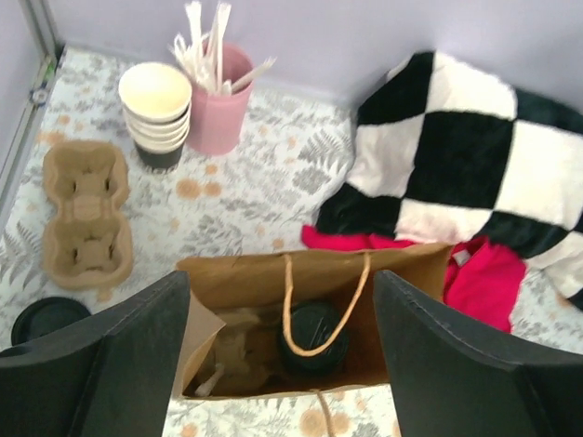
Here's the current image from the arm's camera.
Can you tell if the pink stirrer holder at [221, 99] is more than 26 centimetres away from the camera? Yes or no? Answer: yes
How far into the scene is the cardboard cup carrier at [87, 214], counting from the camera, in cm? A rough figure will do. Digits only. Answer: 53
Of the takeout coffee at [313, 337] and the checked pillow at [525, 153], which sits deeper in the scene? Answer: checked pillow
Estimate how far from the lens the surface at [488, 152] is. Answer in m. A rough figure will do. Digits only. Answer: 0.63
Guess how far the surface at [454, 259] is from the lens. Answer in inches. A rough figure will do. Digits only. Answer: 28
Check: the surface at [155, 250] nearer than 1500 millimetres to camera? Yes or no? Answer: yes
